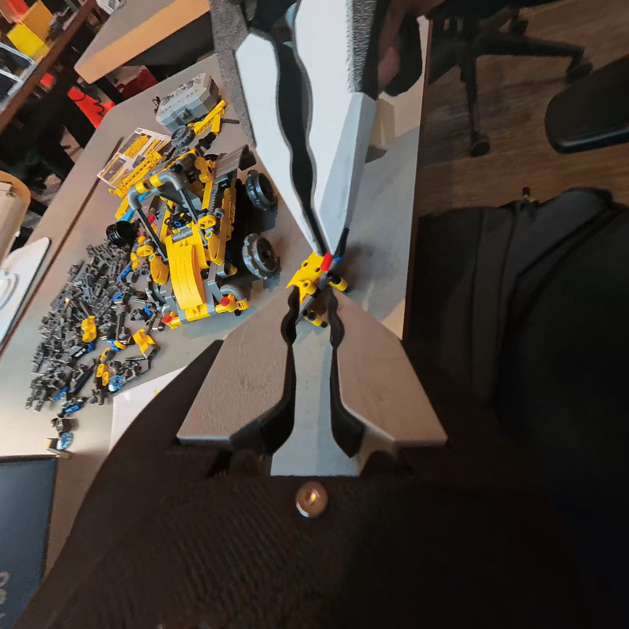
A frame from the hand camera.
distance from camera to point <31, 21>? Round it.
about 147 centimeters
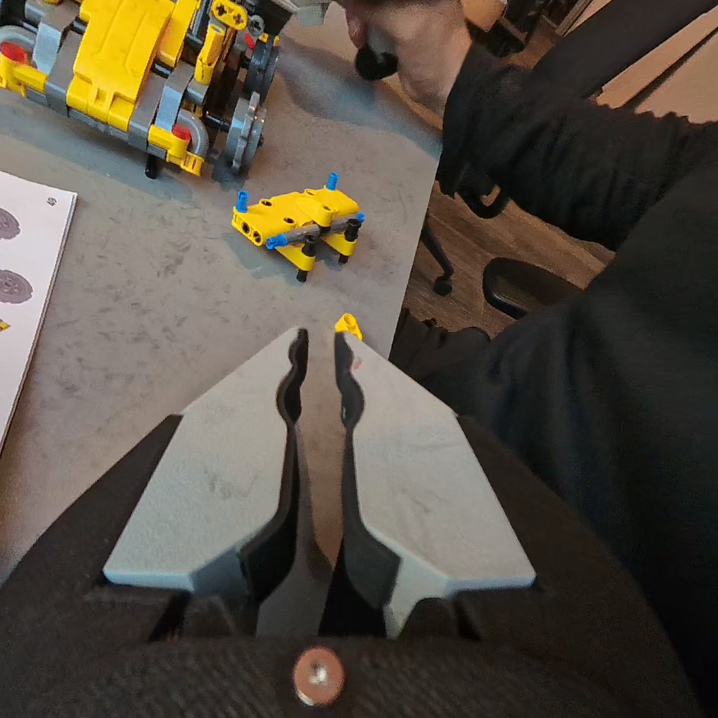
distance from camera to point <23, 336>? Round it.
about 13 centimeters
